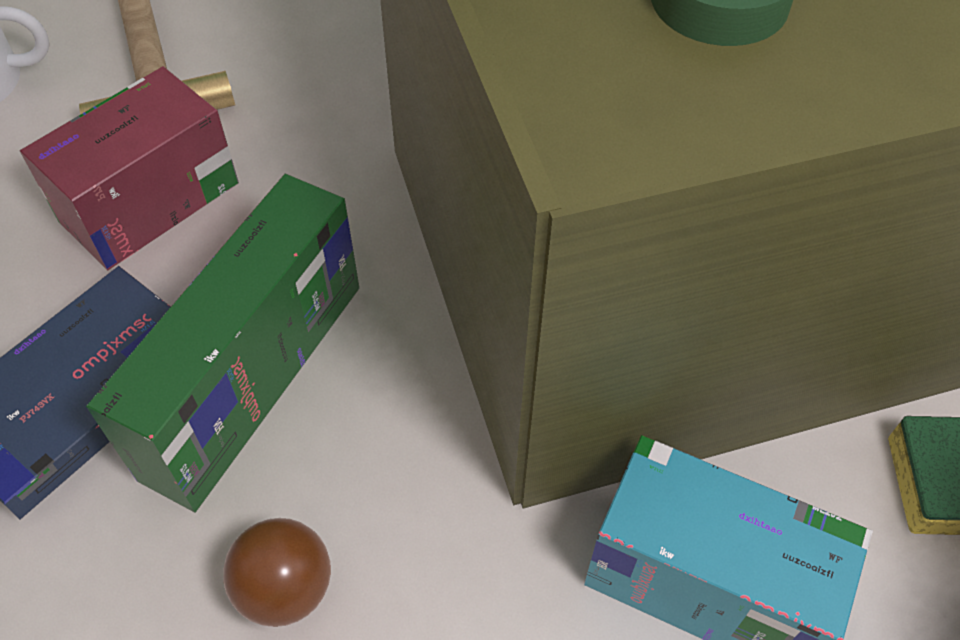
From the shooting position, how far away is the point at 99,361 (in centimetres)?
60.7

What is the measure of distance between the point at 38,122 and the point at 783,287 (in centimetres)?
58.2

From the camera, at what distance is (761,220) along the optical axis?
400mm

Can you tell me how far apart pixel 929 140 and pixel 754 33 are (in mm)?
82

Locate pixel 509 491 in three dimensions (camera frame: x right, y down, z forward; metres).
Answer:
(0.017, 0.102, 0.582)

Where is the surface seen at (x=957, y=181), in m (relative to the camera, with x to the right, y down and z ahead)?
(0.204, -0.059, 0.420)

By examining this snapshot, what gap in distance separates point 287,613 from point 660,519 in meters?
0.197

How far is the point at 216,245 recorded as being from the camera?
0.689 meters

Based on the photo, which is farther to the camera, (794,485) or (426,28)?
(794,485)

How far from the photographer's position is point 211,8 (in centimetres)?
83.0

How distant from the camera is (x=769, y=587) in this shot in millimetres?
475

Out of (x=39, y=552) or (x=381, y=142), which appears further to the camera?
(x=381, y=142)

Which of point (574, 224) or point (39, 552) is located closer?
point (574, 224)

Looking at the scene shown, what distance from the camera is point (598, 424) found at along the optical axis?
51.5 cm

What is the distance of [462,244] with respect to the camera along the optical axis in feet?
1.765

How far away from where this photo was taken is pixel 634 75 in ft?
1.317

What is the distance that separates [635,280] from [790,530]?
0.565 ft

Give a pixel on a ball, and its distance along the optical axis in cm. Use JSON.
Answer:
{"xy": [277, 572], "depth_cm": 50.2}
